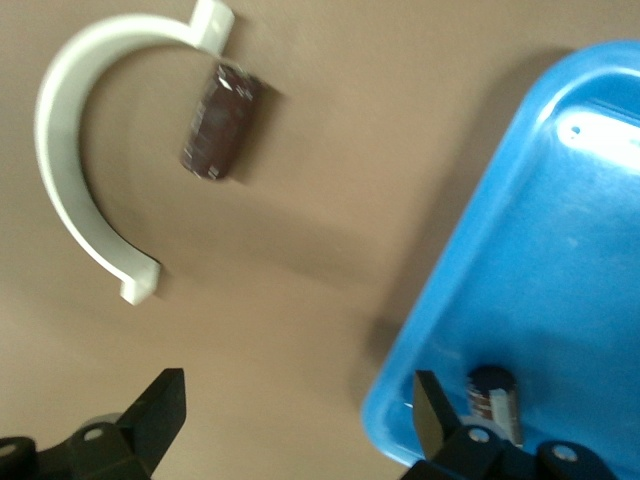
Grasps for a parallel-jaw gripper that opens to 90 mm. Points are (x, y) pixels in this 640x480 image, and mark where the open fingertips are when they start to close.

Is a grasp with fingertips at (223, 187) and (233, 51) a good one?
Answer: Yes

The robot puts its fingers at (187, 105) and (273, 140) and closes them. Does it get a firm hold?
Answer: Yes

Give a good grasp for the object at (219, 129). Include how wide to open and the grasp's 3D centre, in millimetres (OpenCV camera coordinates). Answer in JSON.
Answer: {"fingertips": [[196, 105], [262, 142]], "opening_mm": 46, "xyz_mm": [-56, -72, 230]}

